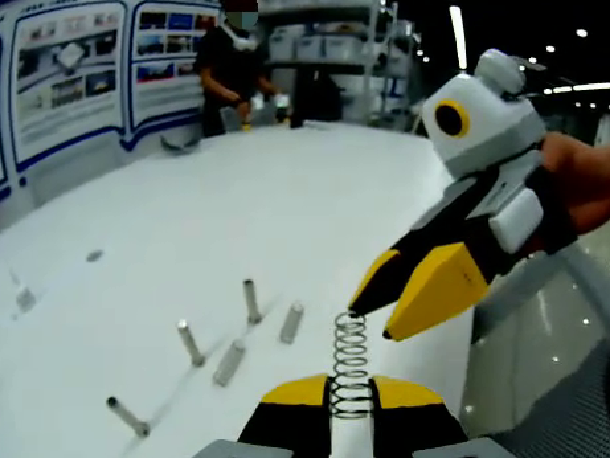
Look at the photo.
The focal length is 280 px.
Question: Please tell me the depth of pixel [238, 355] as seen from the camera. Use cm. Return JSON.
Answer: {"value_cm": 26.7}

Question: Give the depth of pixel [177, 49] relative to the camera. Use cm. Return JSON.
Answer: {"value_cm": 189.1}

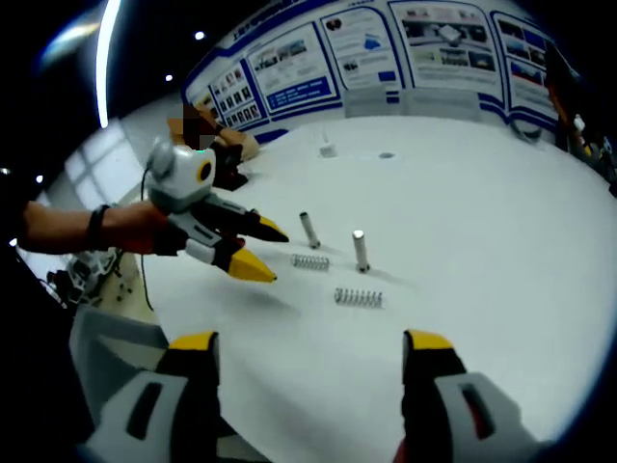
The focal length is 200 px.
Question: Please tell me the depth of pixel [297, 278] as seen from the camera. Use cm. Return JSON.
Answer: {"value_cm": 26.2}

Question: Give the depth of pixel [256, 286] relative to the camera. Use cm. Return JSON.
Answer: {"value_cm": 27.0}

